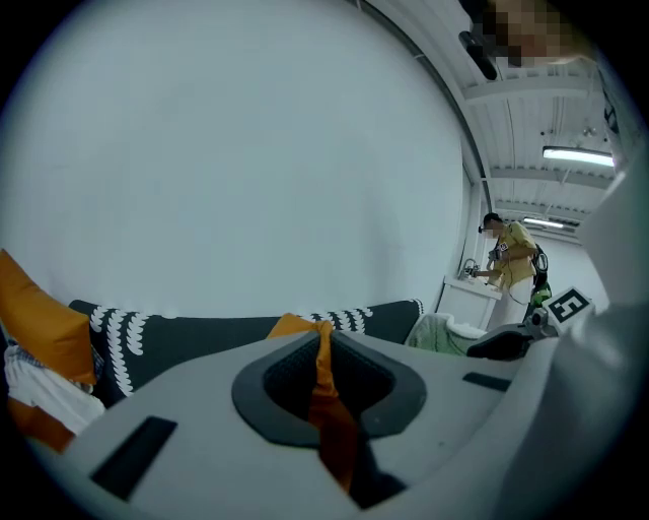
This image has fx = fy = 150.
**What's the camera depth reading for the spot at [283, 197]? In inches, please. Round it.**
The camera is 16in from the spot at [283, 197].

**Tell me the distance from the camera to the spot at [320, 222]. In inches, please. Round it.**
19in, roughly.

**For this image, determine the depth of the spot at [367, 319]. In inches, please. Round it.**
22in from the camera.

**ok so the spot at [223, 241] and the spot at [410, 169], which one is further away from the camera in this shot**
That would be the spot at [410, 169].

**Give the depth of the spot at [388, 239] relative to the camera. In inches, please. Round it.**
25in or so.

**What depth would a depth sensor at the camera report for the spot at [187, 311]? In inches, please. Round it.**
The camera is 12in from the spot at [187, 311].

